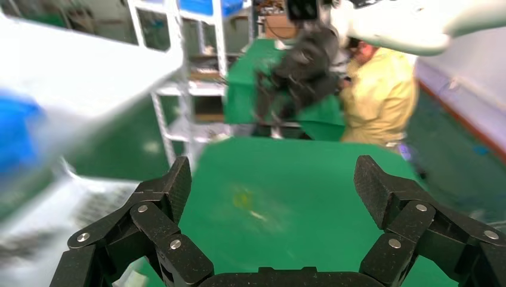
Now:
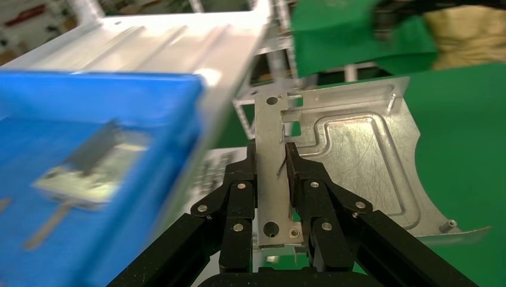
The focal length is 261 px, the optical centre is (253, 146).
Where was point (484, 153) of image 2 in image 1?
[370, 225]
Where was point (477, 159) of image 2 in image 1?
[364, 231]
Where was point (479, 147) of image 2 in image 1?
[367, 218]
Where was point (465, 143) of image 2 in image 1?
[356, 214]
